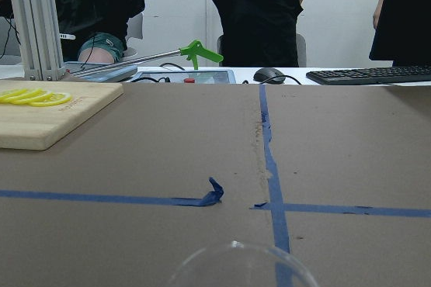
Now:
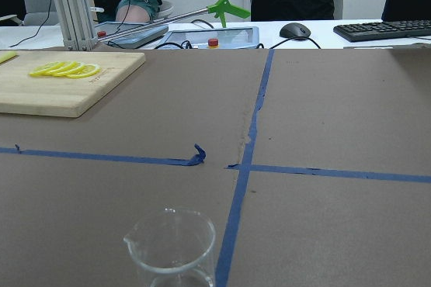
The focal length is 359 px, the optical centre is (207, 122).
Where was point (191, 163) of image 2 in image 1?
[205, 202]
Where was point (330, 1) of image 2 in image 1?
[295, 52]
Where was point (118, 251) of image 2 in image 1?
out of view
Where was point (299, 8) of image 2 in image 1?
[268, 56]
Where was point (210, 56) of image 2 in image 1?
[196, 88]
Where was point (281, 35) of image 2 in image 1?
[255, 79]
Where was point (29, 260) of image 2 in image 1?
out of view
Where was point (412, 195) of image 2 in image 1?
out of view
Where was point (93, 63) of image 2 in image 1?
[62, 92]
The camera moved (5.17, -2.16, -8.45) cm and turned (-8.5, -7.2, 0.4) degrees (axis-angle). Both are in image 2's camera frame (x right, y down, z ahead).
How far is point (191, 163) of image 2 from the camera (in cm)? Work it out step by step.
Match in image 1: (205, 202)
Lens distortion: small
Corrected for the turn = (205, 202) rotated by (8.5, 7.2, -0.4) degrees = (250, 148)
Parallax in x = 250 - 191 = 59 px
Pixels from centre = 250 - 207 = 43 px
Depth = (focal length * move right - pixels from centre * move ahead) / parallax = (359 * 5.17 - 43 * (-8.45)) / 59 = (1856.03 - (-363.35)) / 59 = 2219.38 / 59 = 37.6 cm
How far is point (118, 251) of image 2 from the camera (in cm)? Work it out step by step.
Match in image 1: out of view, so can't triangulate
Depth by eye: about 27.7 cm
